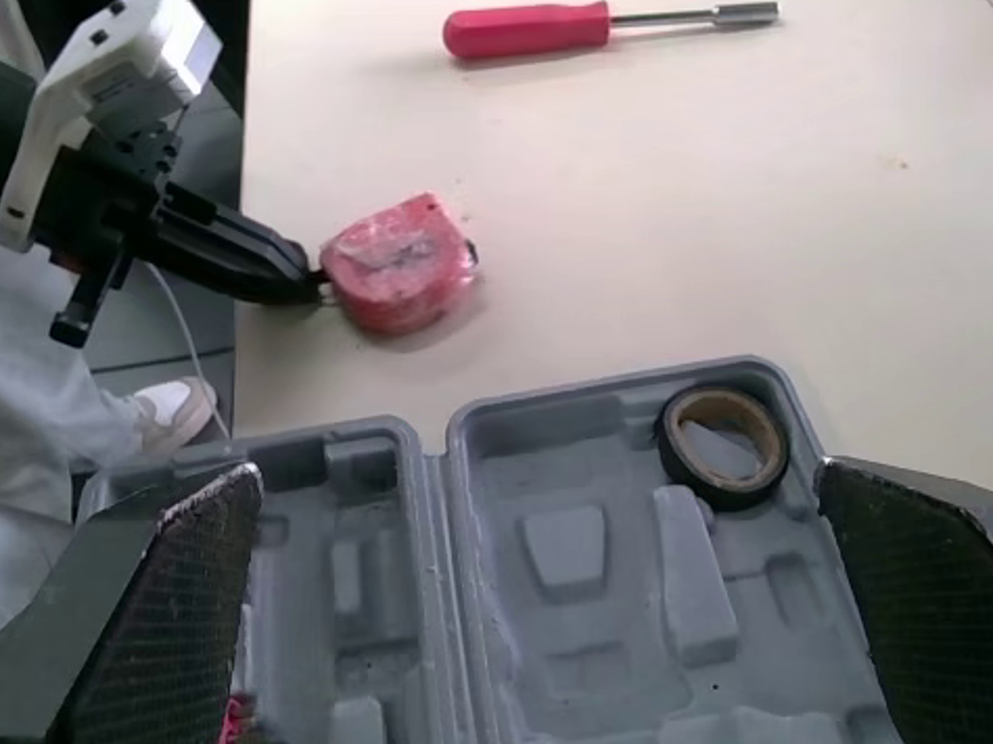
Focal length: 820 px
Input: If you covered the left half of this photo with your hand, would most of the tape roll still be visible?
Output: yes
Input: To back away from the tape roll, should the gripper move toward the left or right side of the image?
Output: left
